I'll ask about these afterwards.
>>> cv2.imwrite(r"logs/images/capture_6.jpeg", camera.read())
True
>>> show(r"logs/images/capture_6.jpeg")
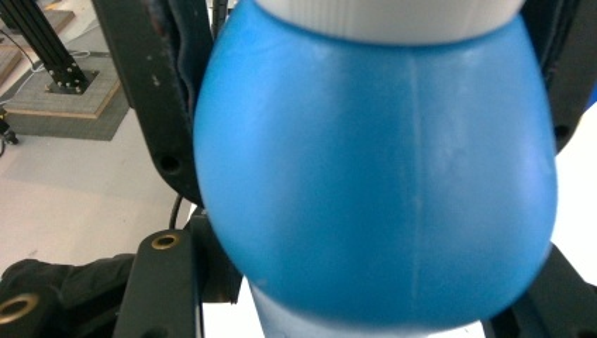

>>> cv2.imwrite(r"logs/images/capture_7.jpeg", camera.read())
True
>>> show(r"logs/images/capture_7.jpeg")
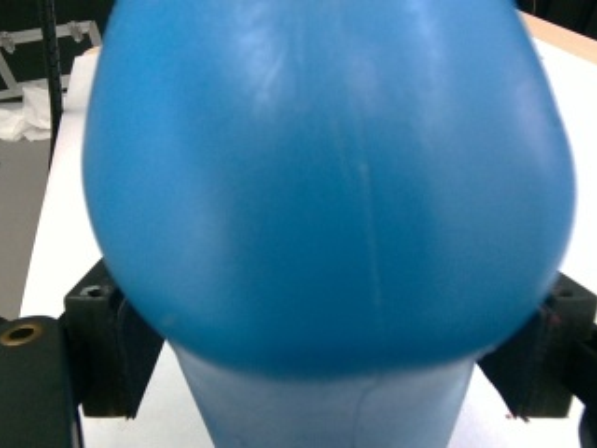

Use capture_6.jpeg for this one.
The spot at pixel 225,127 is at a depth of 5.7 centimeters.
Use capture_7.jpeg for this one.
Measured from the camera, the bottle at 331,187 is 4.1 centimeters away.
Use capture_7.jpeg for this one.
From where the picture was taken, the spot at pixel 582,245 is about 24.0 centimeters away.
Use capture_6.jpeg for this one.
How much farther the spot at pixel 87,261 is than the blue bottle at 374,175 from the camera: 92.3 centimeters.
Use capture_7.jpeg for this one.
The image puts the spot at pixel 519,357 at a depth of 7.7 centimeters.
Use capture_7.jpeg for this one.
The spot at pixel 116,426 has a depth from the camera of 17.2 centimeters.
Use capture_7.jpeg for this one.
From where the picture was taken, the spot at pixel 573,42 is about 47.8 centimeters away.
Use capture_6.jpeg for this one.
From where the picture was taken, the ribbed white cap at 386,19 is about 4.8 centimeters away.
